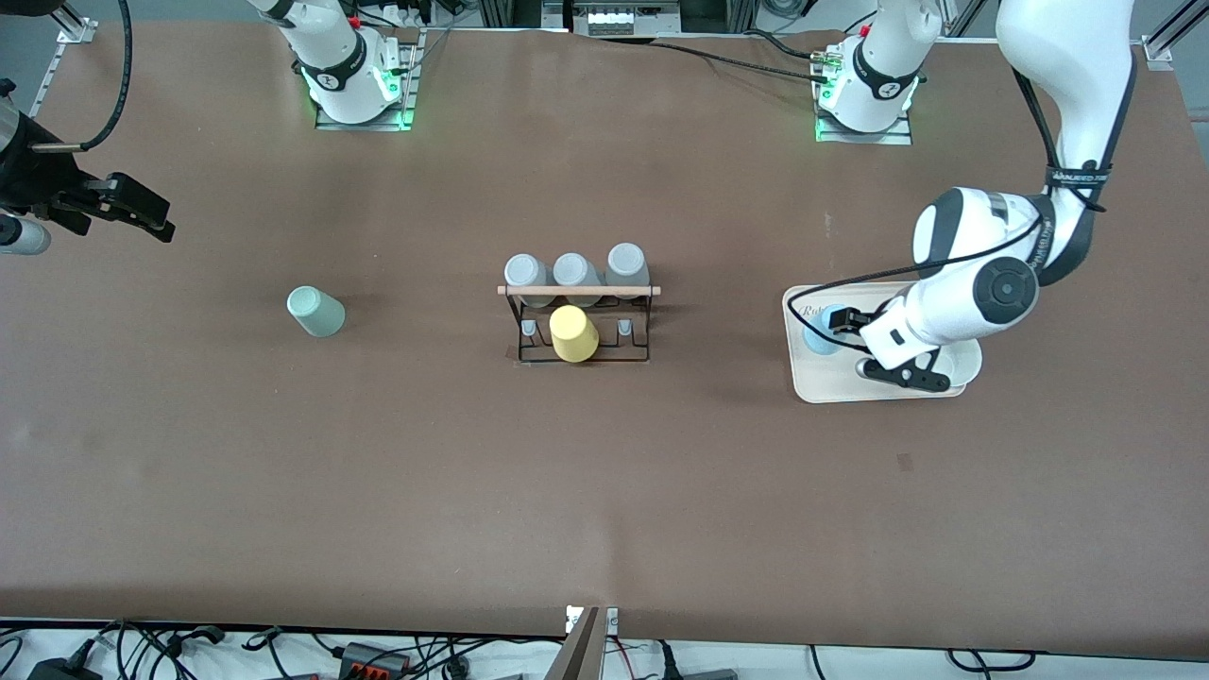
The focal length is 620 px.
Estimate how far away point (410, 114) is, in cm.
128.0
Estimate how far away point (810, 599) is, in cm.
98.0
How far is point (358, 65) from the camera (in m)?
1.174
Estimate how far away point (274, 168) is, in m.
1.240
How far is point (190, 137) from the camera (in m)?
1.262
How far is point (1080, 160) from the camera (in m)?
0.667
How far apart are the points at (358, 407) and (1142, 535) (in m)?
1.332
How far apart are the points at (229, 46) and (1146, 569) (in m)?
1.994
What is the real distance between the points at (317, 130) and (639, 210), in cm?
68.6
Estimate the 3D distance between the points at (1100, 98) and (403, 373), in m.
1.031
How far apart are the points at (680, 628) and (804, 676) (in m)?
0.200
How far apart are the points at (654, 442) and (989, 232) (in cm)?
59.3
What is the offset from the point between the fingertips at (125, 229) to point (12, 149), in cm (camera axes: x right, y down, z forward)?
1.6, -4.2, -14.3
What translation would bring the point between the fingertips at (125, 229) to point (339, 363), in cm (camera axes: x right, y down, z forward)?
4.5, 16.2, 43.6
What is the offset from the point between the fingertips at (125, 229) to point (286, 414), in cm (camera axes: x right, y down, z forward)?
-3.3, 25.0, 40.4
